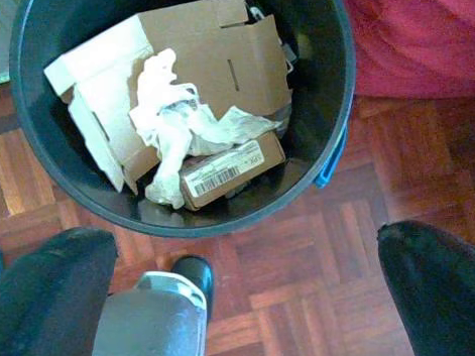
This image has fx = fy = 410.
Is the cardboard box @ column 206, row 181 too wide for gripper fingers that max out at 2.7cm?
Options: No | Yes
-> Yes
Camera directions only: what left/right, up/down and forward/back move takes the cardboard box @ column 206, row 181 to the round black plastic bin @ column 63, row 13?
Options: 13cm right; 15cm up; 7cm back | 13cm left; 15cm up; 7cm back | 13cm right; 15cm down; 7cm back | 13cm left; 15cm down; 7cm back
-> 13cm left; 15cm up; 7cm back
